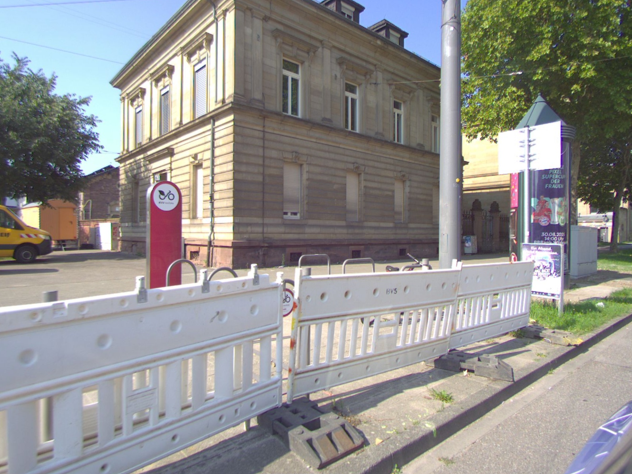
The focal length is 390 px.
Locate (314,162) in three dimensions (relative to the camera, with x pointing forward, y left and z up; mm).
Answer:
(15613, 72, 2841)

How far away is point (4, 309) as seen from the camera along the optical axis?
6.20m

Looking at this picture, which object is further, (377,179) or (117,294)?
(377,179)

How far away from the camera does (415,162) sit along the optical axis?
2028 cm

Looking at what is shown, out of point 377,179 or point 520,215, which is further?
point 377,179

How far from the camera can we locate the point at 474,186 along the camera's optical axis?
31011mm

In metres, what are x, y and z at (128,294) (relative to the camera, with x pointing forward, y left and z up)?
(7.84, 3.82, -1.12)

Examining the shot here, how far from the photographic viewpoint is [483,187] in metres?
30.5

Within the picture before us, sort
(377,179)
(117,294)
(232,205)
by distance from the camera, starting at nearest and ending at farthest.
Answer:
1. (117,294)
2. (232,205)
3. (377,179)

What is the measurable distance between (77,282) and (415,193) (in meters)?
15.7

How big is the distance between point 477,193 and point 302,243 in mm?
20638

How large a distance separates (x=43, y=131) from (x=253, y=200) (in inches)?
403

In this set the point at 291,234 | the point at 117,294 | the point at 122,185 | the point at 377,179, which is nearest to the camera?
the point at 117,294

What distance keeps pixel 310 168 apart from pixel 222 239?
176 inches

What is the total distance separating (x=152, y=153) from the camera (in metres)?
17.8

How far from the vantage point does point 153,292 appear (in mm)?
5877

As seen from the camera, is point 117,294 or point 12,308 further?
point 117,294

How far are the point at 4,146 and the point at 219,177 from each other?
932 centimetres

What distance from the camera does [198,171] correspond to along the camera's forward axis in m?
15.7

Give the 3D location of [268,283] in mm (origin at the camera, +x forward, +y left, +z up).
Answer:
(9800, 1198, -1110)

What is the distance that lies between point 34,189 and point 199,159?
27.6 feet

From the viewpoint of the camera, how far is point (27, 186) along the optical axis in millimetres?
17256

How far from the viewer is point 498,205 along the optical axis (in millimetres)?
27255
